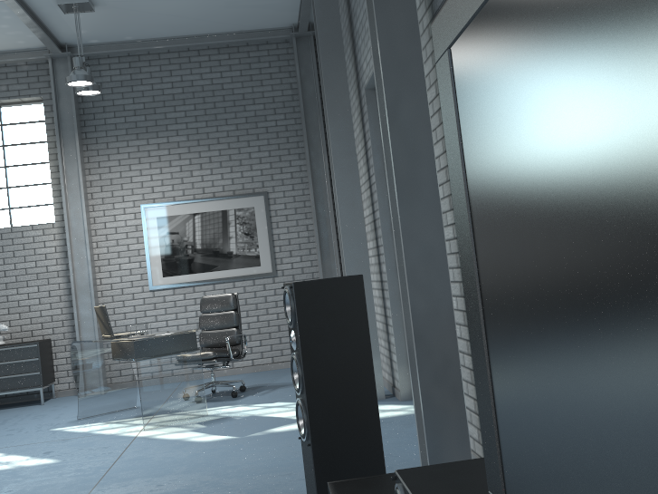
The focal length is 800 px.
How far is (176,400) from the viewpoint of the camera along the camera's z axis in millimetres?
6560

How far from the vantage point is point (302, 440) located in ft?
8.82

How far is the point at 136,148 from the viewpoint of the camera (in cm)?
951

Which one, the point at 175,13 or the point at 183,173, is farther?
the point at 183,173

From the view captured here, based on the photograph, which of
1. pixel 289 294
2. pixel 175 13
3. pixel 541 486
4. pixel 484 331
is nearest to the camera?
pixel 541 486

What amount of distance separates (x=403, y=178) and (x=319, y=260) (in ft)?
18.5

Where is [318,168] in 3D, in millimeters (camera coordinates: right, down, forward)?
(-127, -928, 9446)

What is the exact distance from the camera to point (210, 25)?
9111mm

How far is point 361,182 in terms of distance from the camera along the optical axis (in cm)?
720

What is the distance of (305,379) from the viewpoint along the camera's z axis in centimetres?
261

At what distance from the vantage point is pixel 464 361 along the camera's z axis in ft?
13.3

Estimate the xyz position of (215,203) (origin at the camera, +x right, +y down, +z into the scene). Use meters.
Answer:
(-1.34, -0.52, 9.53)

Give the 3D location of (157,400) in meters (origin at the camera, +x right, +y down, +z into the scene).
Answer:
(-1.37, 1.22, 6.45)

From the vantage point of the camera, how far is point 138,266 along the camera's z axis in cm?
945

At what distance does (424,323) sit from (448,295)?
0.57 feet

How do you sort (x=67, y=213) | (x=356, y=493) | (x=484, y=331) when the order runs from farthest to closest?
1. (x=67, y=213)
2. (x=356, y=493)
3. (x=484, y=331)

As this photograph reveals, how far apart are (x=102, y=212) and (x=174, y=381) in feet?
11.6

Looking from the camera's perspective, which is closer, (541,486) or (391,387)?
(541,486)

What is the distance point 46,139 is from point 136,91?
1.22 metres

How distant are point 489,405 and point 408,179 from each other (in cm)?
271

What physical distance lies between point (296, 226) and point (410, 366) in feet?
19.1

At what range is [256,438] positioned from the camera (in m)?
5.51

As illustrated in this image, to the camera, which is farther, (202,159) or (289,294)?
(202,159)
